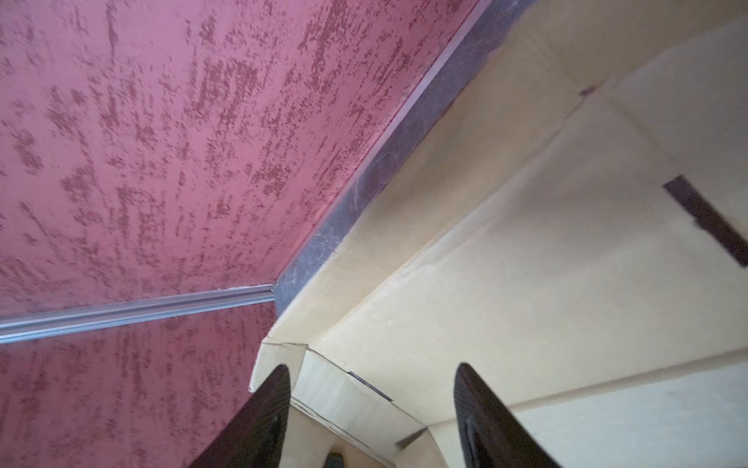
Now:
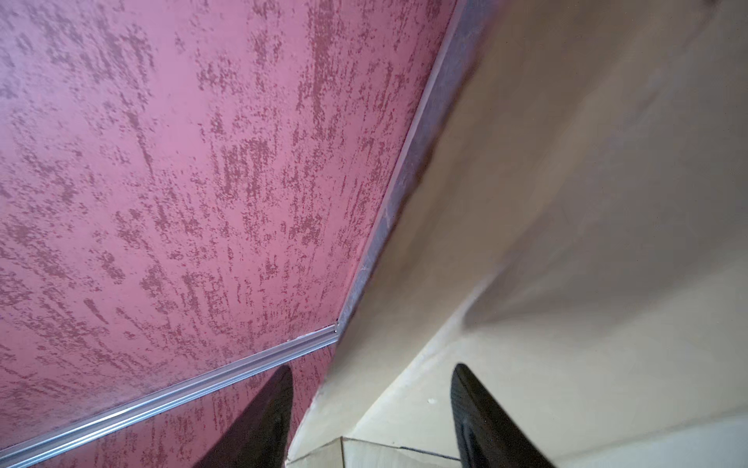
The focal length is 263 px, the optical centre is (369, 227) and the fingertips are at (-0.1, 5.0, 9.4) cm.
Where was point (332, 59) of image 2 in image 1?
[349, 11]
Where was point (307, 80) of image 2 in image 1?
[318, 22]
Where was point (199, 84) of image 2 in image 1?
out of view
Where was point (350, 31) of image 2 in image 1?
out of view
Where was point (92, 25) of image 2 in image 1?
out of view
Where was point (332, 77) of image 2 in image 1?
[344, 29]
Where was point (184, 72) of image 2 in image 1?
out of view
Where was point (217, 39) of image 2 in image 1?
out of view
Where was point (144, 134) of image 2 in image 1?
[116, 6]
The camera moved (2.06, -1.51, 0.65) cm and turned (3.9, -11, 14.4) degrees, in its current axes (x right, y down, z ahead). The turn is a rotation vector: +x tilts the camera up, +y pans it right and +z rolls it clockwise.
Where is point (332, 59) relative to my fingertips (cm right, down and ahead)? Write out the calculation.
Match in image 1: (349, 11)
Lens distortion: small, but non-square pixels can throw off triangulation
Depth by eye ~ 25.1 cm
Right of the camera ~ -3.5 cm
Down from the camera ~ -15.0 cm
From the fingertips = (right, down, depth) - fingertips = (-3.5, -15.0, 25.1) - (-0.1, 5.0, 9.4) = (-3.4, -20.0, 15.7) cm
Would the fingertips close on that exact spot? no
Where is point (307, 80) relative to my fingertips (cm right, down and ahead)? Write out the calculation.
Match in image 1: (318, 22)
Lens distortion: small, but non-square pixels can throw off triangulation
Depth by eye ~ 25.5 cm
Right of the camera ~ -6.0 cm
Down from the camera ~ -13.3 cm
From the fingertips = (right, down, depth) - fingertips = (-6.0, -13.3, 25.5) - (-0.1, 5.0, 9.4) = (-5.9, -18.3, 16.1) cm
Would the fingertips close on that exact spot? no
